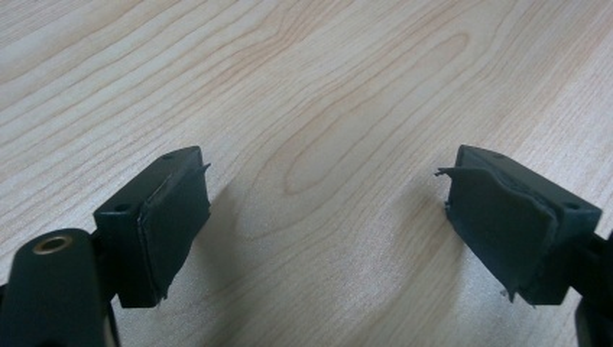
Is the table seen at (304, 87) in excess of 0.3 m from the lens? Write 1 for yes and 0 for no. 0
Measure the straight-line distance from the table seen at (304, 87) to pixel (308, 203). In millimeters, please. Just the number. 47
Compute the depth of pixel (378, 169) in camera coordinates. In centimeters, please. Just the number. 10.9
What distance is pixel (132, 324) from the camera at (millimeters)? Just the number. 91
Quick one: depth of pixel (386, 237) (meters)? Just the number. 0.100
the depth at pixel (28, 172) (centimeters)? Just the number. 10.8
